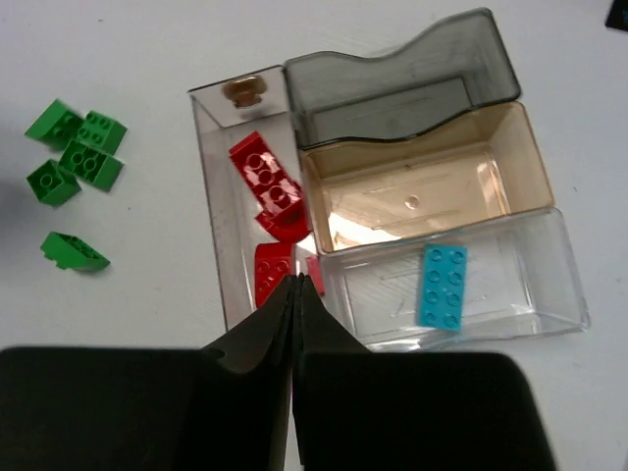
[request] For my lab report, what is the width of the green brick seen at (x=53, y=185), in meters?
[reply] Best guess: 0.037 meters.
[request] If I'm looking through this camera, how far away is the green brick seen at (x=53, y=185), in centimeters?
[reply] About 36.8 centimeters from the camera.
